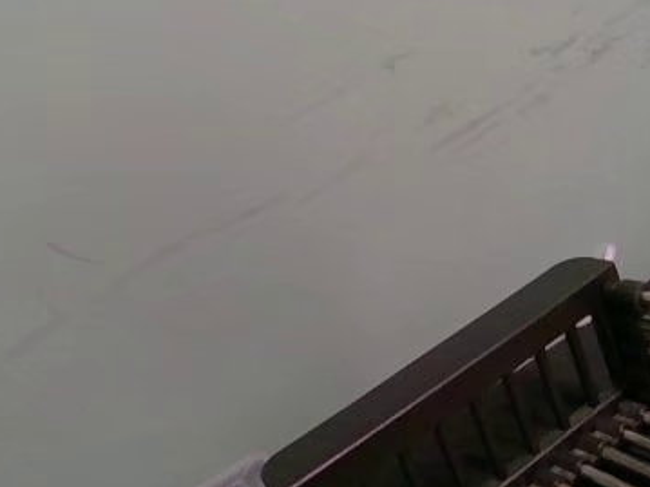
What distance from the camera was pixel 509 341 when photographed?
0.370 metres

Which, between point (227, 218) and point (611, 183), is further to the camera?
point (611, 183)

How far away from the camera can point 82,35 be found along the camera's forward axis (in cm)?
35.5

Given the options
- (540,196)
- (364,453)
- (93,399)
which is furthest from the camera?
(540,196)

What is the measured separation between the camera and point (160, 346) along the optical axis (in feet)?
1.418

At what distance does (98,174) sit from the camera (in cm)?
38.4

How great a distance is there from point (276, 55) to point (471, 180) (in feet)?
0.547

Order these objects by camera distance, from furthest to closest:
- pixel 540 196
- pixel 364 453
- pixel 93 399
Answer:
pixel 540 196 > pixel 93 399 > pixel 364 453

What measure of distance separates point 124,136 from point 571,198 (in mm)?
331

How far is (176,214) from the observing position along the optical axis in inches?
16.08

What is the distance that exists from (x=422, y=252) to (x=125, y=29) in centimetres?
24.2

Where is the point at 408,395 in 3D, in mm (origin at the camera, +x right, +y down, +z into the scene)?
(42, 77, 371)

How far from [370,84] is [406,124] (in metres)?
0.038

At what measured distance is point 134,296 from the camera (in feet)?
1.362

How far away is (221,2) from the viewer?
37.8 centimetres

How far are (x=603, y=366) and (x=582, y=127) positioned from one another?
0.195 meters

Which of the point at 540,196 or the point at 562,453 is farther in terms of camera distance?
the point at 540,196

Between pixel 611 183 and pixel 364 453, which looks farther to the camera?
pixel 611 183

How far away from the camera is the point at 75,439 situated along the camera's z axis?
0.431m

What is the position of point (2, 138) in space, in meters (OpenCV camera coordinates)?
(-0.166, -0.054, 0.359)

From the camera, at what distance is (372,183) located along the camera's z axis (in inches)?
17.99

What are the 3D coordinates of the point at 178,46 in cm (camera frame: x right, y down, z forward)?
(-7.8, -10.6, 37.6)

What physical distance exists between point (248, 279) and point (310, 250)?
1.68 inches
